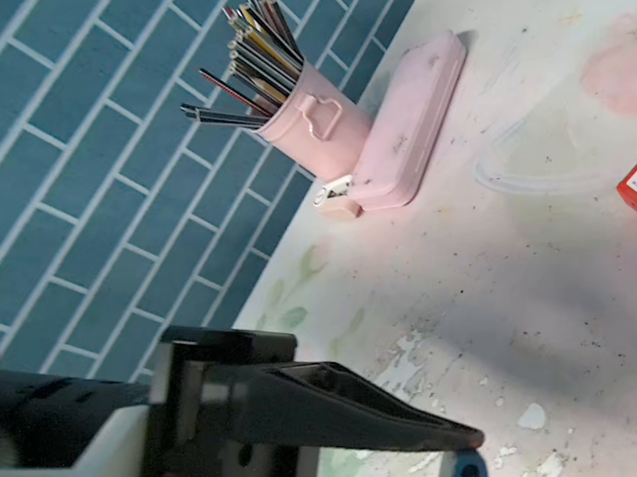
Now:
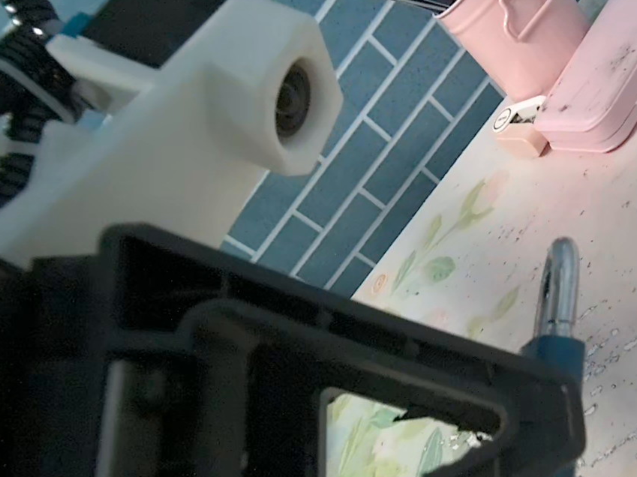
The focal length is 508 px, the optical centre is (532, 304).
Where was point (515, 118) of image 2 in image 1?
[330, 194]
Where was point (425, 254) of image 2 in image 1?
[276, 311]
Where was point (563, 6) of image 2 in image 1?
[350, 113]
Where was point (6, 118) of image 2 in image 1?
moved
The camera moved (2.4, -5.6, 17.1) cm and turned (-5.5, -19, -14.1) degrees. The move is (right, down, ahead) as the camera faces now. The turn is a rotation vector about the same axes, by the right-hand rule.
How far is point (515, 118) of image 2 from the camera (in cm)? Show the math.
Match in image 1: (330, 194)
Lens distortion: small, but non-square pixels can throw off triangulation
Depth ≈ 43.7 cm
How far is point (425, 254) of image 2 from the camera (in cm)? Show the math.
Match in image 1: (276, 311)
Lens distortion: small
With the camera's turn undone = (276, 311) rotated by (5.5, 19, 14.1) degrees = (471, 226)
Shift in x = 471 − 425 = 46 px
Pixels from centre = 471 − 532 = -61 px
Depth = (focal length × move right − pixels from centre × move ahead) ÷ shift = (508 × 2.4 − (-61) × 17.1) ÷ 46 = (1219.2 − (-1043.1)) ÷ 46 = 2262.3 ÷ 46 = 49.2 cm
